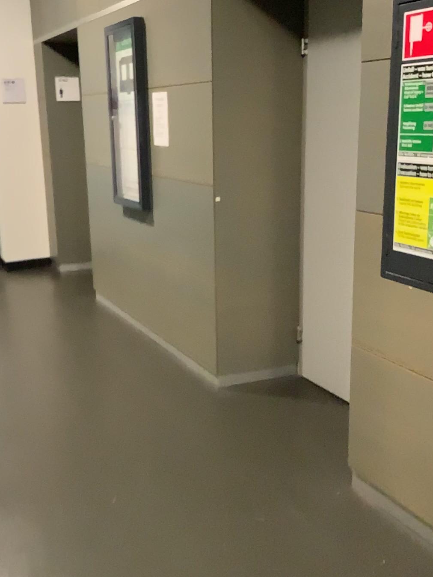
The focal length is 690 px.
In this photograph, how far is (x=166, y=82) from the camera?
3744 mm

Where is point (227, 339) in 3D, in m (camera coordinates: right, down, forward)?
(0.06, 0.27, 3.61)

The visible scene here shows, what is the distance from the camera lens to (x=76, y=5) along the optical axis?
486cm

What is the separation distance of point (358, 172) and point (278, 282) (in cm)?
132

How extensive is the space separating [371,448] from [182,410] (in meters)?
1.17

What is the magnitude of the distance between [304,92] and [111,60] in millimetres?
1679

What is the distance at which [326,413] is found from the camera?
340 cm

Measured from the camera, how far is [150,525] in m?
2.48

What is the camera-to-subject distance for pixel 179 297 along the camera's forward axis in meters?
3.96

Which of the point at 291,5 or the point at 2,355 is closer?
the point at 291,5

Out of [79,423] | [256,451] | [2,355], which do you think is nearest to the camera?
[256,451]

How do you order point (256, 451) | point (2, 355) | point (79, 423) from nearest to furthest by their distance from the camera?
point (256, 451), point (79, 423), point (2, 355)

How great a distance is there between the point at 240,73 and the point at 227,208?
66cm

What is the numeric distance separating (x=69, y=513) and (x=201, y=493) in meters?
0.51

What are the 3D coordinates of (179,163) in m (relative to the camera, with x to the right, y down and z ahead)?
(-0.20, -0.68, 3.71)

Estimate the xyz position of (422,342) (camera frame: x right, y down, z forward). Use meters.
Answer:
(0.67, 0.18, 2.26)

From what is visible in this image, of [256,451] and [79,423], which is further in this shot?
[79,423]

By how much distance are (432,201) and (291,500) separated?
4.08ft

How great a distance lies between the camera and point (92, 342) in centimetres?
447

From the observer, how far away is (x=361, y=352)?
2527 millimetres

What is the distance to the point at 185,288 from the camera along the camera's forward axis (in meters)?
3.86

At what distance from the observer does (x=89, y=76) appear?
4786mm
